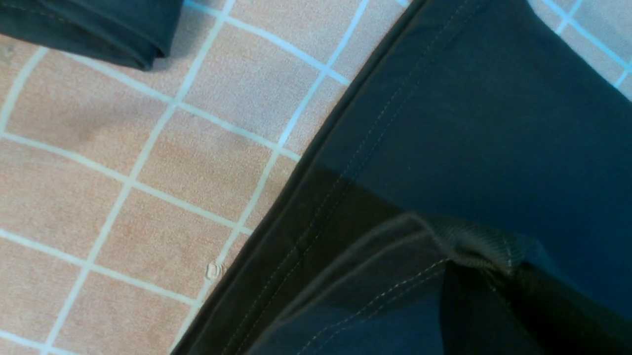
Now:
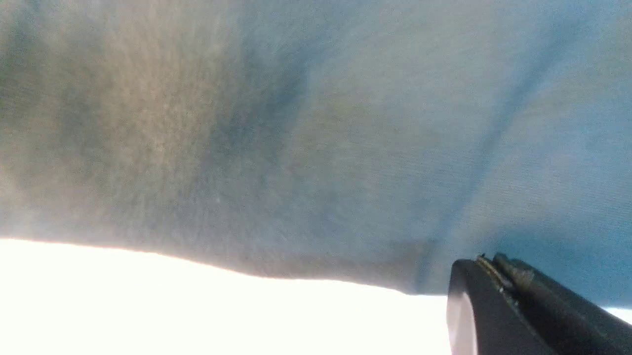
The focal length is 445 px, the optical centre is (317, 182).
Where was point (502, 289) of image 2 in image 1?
on the gripper
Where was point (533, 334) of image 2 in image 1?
on the gripper
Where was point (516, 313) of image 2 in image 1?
on the gripper
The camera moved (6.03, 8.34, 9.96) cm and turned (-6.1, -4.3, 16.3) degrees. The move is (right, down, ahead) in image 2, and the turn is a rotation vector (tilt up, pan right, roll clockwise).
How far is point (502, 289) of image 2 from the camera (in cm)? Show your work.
In image 1: it moves with the camera, so can't triangulate
Estimated depth ≈ 9.9 cm
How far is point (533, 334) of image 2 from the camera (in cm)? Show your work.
In image 1: it moves with the camera, so can't triangulate
Estimated depth ≈ 8.7 cm
